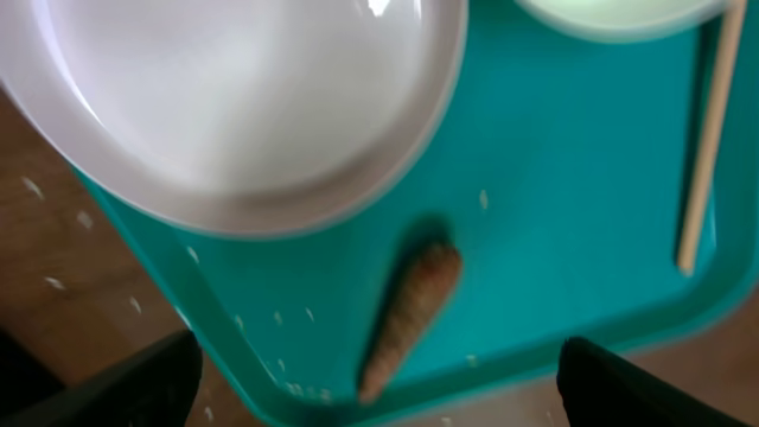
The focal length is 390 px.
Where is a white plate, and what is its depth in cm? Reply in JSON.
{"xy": [243, 110], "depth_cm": 17.0}
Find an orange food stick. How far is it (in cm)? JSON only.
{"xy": [431, 278], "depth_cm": 19.8}
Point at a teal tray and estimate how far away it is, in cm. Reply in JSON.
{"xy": [567, 134], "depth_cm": 18.6}
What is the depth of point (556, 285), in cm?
22.2
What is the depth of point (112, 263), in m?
0.21
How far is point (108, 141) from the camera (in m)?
0.17
